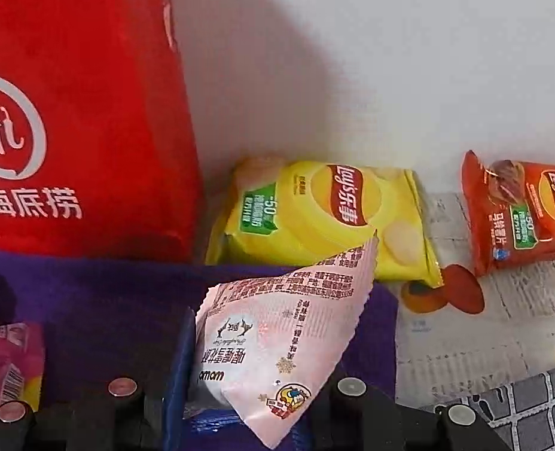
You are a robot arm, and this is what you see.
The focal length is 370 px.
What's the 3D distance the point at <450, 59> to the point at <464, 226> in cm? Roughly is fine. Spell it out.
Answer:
seventeen centimetres
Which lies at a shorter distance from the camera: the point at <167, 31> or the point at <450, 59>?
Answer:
the point at <167, 31>
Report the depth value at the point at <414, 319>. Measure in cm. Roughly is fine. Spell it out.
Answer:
twenty-seven centimetres
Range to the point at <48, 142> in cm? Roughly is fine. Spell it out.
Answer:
nineteen centimetres
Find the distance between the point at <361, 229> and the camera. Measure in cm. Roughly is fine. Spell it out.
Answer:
twenty-eight centimetres
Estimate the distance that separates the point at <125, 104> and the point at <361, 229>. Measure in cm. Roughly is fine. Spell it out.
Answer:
nineteen centimetres
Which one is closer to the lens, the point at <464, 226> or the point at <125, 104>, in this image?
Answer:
the point at <125, 104>
